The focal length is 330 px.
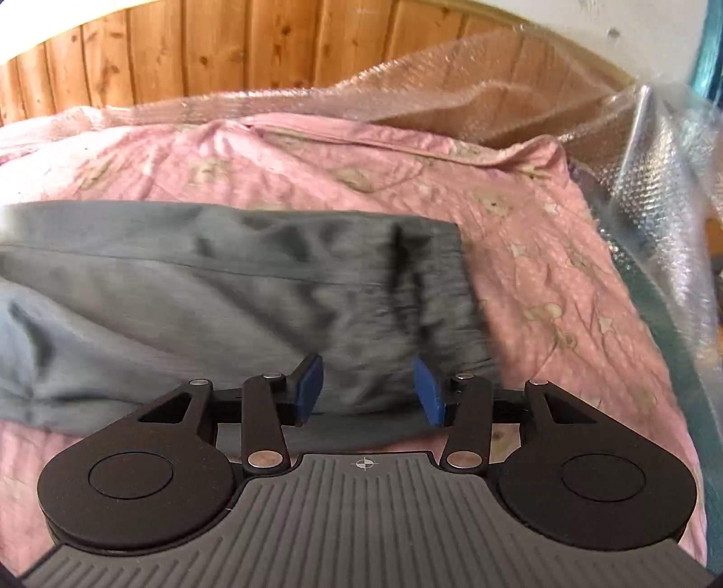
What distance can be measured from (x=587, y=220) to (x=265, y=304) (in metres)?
0.432

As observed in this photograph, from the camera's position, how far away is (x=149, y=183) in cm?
33.9

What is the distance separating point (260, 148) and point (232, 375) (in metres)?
0.303

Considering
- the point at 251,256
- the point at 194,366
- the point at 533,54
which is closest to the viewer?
the point at 194,366

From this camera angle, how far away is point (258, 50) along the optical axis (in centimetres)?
35.9

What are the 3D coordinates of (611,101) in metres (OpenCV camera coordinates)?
(0.400, -0.311, 0.373)

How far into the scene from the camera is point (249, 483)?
0.052m

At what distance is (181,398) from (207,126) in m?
0.455

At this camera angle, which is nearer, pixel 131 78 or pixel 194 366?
pixel 194 366

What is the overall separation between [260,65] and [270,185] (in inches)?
7.87

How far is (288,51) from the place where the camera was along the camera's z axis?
366 mm

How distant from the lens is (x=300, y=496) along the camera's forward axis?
1.95 inches

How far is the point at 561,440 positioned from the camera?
0.059 m

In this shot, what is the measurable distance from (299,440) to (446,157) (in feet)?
1.341

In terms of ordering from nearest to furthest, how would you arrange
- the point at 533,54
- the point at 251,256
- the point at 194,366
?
the point at 194,366, the point at 251,256, the point at 533,54

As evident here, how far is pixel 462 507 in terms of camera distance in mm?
47

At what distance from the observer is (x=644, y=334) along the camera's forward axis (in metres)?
0.288

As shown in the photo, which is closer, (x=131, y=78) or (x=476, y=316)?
(x=476, y=316)

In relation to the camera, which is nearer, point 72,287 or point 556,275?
point 72,287

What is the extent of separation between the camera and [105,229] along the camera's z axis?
27.7 cm

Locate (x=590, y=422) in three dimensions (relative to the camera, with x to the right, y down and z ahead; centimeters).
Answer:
(5.6, 3.1, 6.5)

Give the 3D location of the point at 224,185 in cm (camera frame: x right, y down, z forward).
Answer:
(-15.4, -12.1, 34.6)

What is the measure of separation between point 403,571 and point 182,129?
1.752 feet
